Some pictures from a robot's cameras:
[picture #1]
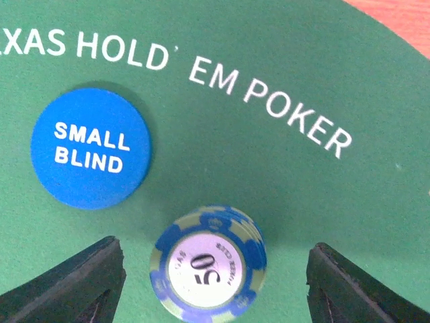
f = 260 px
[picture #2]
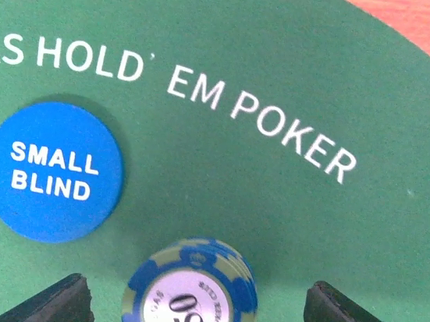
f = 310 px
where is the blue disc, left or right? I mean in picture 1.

left

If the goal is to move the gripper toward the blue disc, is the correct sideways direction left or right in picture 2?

left

